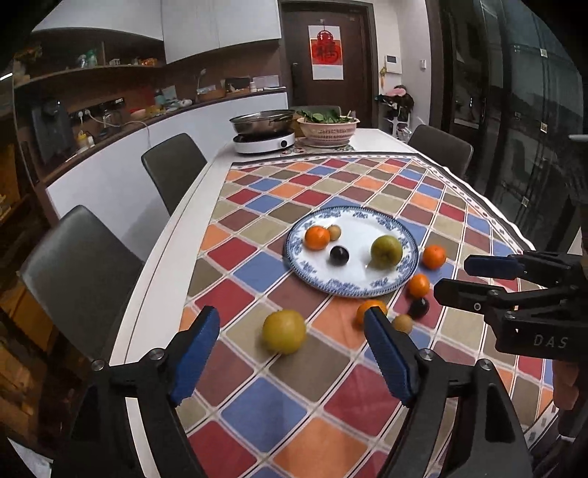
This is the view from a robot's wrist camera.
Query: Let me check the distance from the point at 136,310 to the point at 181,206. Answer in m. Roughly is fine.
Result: Approximately 0.33 m.
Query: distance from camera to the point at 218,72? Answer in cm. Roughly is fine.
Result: That's 157 cm.
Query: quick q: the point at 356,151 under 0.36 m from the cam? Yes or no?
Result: no
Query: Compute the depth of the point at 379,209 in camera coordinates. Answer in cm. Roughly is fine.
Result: It's about 45 cm away.
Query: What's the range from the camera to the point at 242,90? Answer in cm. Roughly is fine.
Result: Roughly 163 cm.
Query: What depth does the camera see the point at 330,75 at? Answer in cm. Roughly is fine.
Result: Approximately 184 cm.
